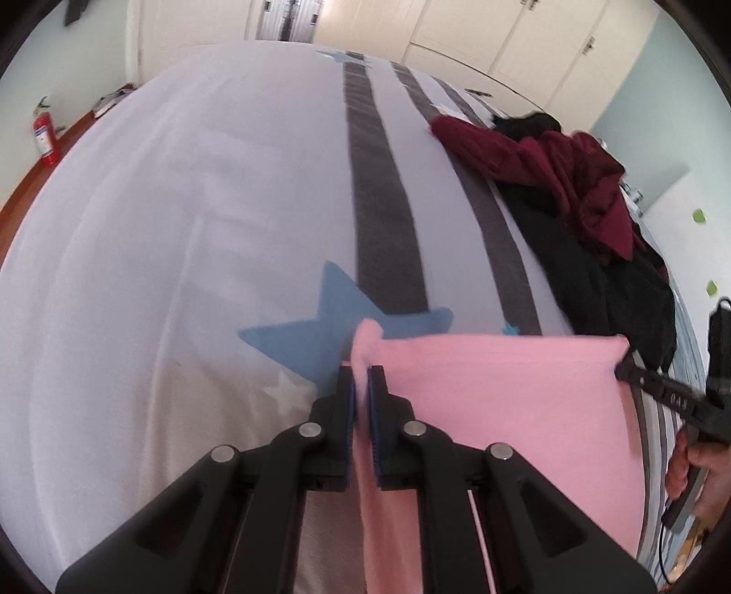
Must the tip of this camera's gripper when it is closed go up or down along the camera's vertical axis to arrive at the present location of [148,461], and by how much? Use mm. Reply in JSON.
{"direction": "down", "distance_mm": 29}

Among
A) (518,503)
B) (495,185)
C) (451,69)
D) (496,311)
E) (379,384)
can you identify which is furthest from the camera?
(451,69)

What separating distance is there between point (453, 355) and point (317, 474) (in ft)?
0.317

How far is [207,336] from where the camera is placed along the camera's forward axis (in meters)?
0.108

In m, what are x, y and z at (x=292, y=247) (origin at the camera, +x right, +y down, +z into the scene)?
(-0.037, -0.029, 0.143)

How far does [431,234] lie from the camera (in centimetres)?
18.1

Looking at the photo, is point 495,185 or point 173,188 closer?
point 173,188

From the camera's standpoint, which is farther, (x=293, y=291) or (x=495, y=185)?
(x=495, y=185)

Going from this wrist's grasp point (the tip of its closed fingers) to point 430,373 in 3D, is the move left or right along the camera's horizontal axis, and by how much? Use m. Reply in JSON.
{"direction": "right", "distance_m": 0.033}

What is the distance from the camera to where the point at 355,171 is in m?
0.191

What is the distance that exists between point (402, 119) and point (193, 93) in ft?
0.789

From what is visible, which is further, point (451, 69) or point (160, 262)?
point (451, 69)

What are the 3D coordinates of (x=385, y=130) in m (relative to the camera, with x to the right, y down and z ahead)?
(0.023, -0.171, 0.241)

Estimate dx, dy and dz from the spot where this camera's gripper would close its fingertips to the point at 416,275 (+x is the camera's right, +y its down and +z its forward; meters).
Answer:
(0.031, -0.051, 0.029)

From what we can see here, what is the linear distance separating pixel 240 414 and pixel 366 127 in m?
0.261

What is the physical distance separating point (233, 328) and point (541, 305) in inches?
8.17

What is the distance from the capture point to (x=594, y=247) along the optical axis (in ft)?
0.750

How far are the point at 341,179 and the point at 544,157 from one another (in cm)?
21.6

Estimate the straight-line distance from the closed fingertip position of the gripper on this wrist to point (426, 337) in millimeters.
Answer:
38

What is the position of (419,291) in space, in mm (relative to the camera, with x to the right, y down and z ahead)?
(32, -7, 155)

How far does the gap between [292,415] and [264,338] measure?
35 mm

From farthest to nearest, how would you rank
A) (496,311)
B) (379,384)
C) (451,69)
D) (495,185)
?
(451,69)
(495,185)
(496,311)
(379,384)

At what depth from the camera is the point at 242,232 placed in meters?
0.139

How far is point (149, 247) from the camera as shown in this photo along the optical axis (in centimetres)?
11.6

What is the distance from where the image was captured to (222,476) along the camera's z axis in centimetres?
5.5

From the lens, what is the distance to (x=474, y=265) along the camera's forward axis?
18.0 centimetres

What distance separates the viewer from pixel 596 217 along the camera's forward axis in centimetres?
22.0
